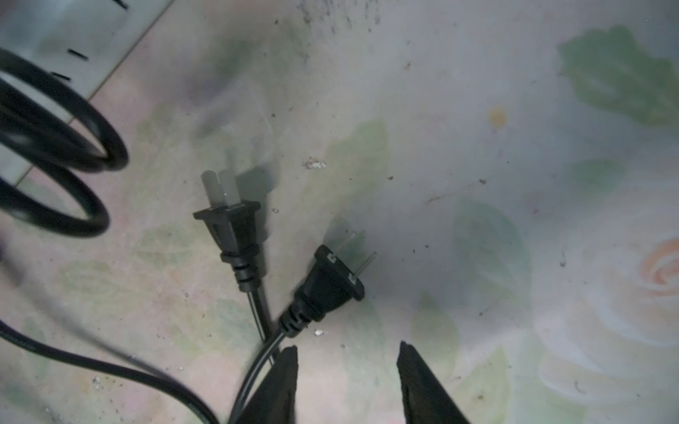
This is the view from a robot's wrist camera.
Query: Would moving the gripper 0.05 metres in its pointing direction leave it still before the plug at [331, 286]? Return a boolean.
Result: false
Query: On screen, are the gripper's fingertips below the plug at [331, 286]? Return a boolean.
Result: true
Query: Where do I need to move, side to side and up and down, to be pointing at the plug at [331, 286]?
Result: left by 0.005 metres, up by 0.014 metres
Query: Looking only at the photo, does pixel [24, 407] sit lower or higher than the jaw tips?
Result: lower
